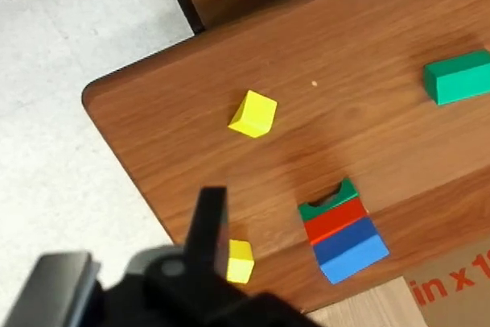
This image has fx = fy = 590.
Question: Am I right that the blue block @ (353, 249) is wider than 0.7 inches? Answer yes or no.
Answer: Yes

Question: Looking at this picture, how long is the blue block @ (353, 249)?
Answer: 2.5 inches

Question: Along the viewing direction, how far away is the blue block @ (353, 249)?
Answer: 21.4 inches

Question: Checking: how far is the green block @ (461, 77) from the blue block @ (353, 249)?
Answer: 7.2 inches

